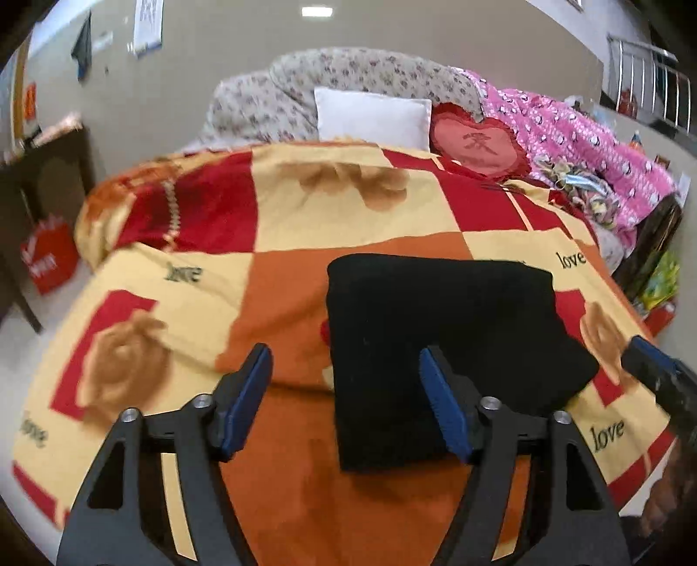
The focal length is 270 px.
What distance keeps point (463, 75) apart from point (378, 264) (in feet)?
3.96

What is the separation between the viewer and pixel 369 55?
2.414ft

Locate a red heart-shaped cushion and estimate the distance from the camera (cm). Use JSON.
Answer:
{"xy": [475, 146], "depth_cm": 78.2}

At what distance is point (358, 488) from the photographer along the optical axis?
4.87 inches

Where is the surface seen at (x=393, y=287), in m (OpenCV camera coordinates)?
(0.031, 0.002, 0.170)

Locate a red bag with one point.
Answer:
(50, 261)

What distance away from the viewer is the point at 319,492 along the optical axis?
121mm

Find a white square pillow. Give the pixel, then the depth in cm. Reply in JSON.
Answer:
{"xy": [370, 118], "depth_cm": 74.8}

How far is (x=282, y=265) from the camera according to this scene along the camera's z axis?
27.2cm

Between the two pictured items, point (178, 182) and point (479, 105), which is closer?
point (178, 182)

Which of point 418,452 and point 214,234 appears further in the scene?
point 214,234

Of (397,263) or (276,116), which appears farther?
(276,116)

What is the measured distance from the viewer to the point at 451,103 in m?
0.83

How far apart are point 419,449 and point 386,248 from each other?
208mm

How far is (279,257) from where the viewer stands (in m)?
0.28

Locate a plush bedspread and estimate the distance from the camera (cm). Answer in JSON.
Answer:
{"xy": [270, 314], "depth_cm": 22.1}

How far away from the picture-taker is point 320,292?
0.800 ft

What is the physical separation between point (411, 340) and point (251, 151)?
0.44 m

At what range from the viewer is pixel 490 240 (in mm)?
294

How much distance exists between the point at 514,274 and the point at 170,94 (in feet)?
4.97

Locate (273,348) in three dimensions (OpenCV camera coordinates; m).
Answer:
(-0.054, 0.048, 0.194)
